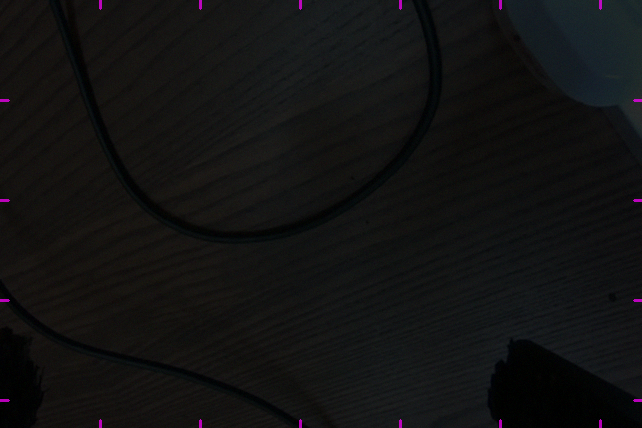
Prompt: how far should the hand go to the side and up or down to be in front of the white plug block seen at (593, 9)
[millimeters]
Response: right 78; up 64

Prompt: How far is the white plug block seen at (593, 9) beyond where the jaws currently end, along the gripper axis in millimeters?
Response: 53

